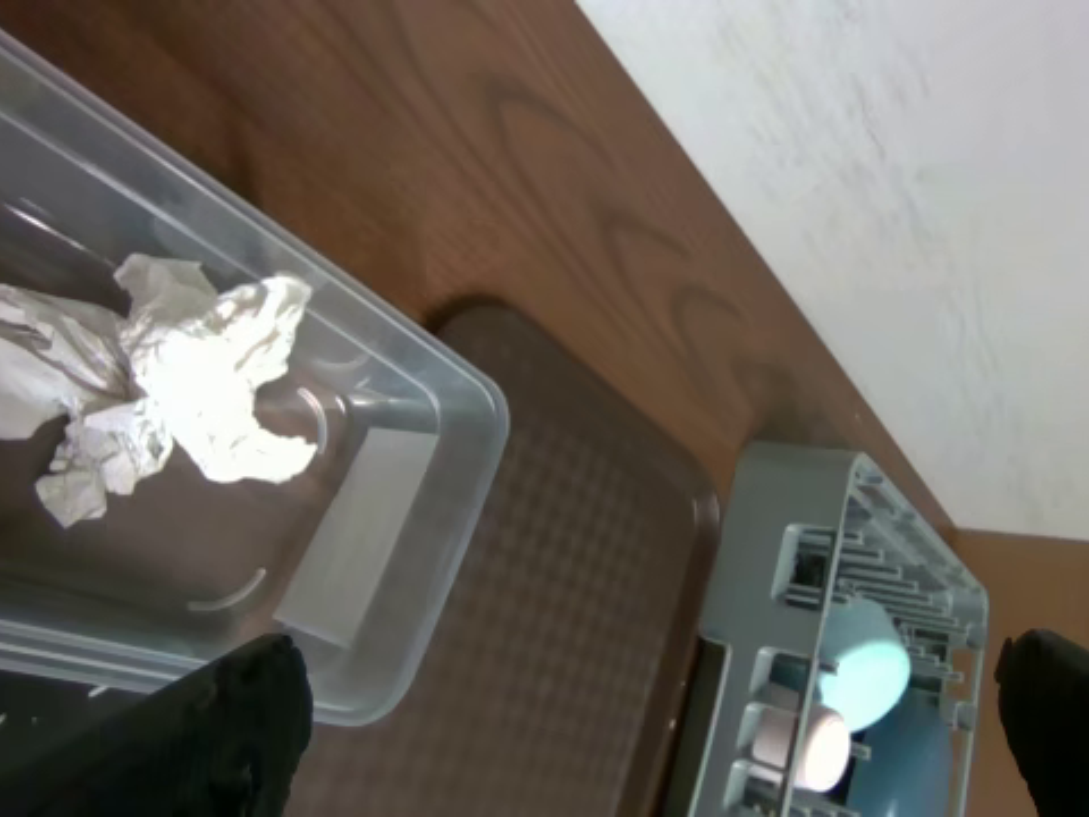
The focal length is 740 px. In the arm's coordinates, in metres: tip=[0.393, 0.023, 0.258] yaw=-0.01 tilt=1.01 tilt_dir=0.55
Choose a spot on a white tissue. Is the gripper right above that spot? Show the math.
White tissue: pixel (32, 359)
Going straight down, the gripper lands at: (32, 504)
Gap right in the image ≈ -0.009 m
Gap up in the image ≈ 0.049 m
Image right, in the arm's axes = (cos(yaw), sin(yaw)) = (cos(-0.01), sin(-0.01)) = (1.000, -0.010)
Image up, in the arm's axes = (-sin(yaw), cos(yaw)) = (0.010, 1.000)
Move = gap right · image right + gap up · image up = -0.009 · (1.000, -0.010) + 0.049 · (0.010, 1.000) = (-0.009, 0.049) m
Goal = tip + move = (0.393, 0.023) + (-0.009, 0.049) = (0.384, 0.072) m
Length of the move = √((-0.009)² + 0.049²) = 0.050 m
Lined up (within 0.02 m)? 0.050 ≥ 0.02, so no
